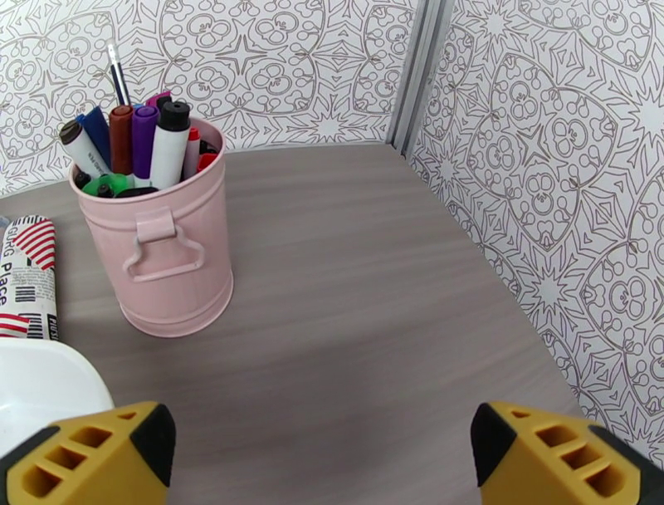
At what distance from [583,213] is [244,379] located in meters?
0.318

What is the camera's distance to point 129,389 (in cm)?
18.0

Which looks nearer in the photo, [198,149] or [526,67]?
[198,149]

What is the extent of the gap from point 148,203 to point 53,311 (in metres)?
0.135

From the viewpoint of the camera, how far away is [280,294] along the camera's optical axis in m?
0.253

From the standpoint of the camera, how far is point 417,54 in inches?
15.69

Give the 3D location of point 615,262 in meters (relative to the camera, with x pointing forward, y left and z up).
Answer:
(0.229, -0.256, -0.004)

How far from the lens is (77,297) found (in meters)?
0.216

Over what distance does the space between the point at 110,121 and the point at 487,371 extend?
0.938ft

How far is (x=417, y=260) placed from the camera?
0.979 feet

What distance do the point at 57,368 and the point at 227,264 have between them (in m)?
0.131

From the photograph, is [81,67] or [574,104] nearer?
[574,104]

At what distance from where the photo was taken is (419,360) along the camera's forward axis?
0.229 metres

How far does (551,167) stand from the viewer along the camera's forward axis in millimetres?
285

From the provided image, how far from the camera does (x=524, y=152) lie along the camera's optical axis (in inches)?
12.34

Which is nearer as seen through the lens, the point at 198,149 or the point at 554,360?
the point at 198,149

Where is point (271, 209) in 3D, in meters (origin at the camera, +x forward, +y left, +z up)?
(0.319, 0.053, 0.043)

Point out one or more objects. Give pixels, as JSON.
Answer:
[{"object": "red-striped tube", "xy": [29, 274]}, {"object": "white tray", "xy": [41, 382]}]
